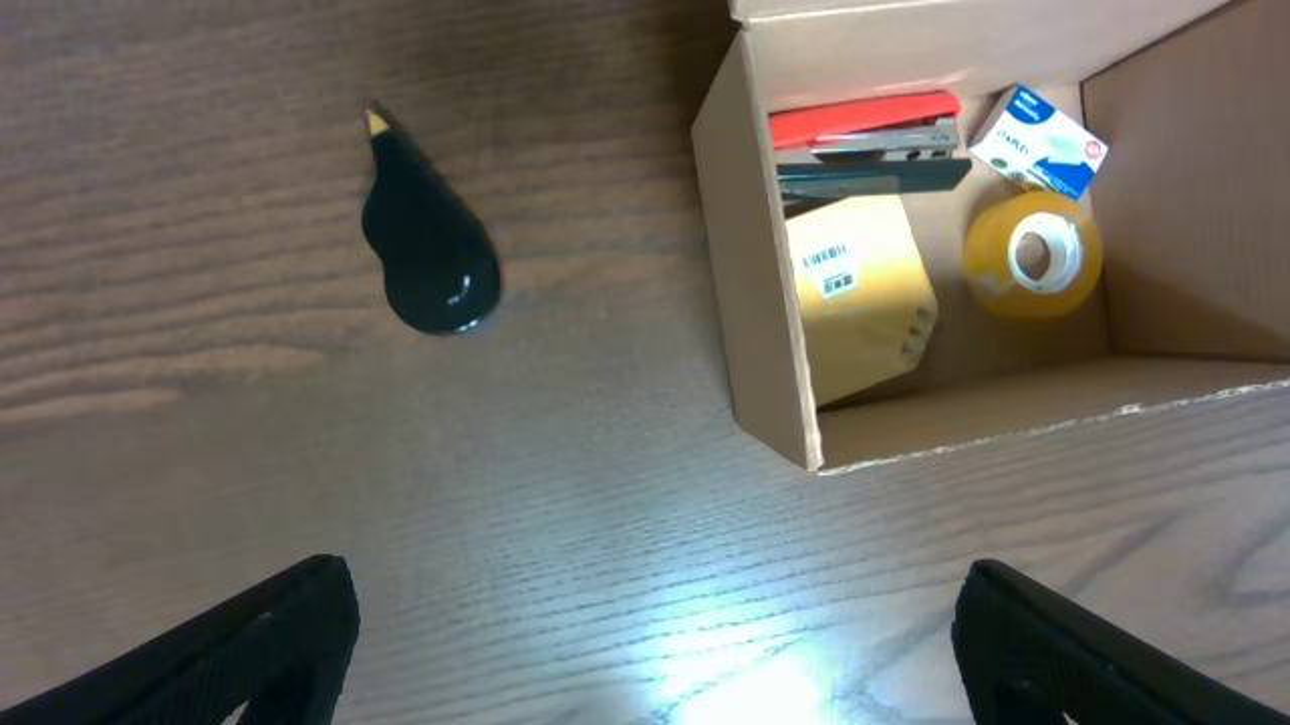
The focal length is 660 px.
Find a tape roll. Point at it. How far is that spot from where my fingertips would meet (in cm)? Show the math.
Where the fingertips would meet: pixel (644, 595), depth ~ 9.5 cm
Tape roll: pixel (1033, 248), depth ~ 29.3 cm
Ahead = object depth - fingertip depth = 29.3 - 9.5 = 19.8 cm
Right of the fingertips ~ 17.3 cm
Down from the fingertips ~ -8.6 cm
Straight-line distance = sqrt(ahead**2 + right**2 + down**2) = sqrt(19.8**2 + 17.3**2 + (-8.6)**2) = 27.7 cm
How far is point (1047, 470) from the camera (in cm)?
31.2
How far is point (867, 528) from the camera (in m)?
0.304
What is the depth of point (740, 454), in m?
0.296
